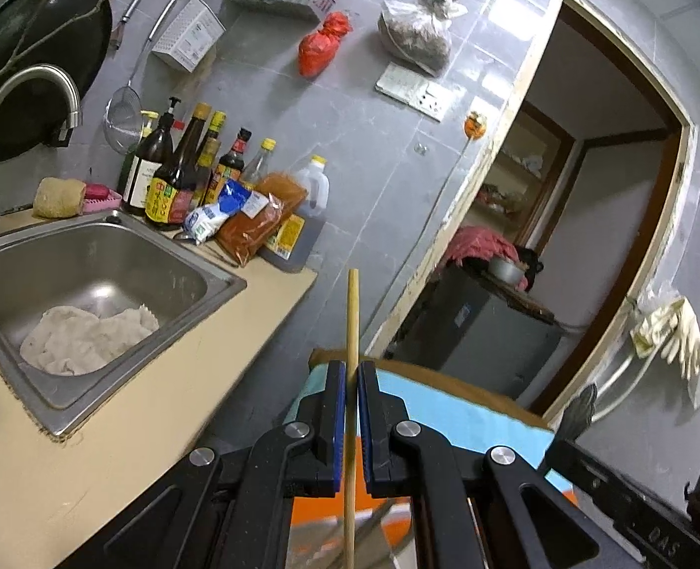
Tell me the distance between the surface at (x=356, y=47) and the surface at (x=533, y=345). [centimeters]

I'd say 128 centimeters.

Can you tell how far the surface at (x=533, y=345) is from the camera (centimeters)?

About 115 centimeters from the camera.

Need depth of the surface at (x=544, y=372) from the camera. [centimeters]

118 centimeters or so.

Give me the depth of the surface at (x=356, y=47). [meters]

The camera is 0.58 meters from the surface at (x=356, y=47).

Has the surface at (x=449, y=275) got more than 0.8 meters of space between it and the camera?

yes

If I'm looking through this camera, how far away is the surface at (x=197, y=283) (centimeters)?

It's 48 centimeters away.

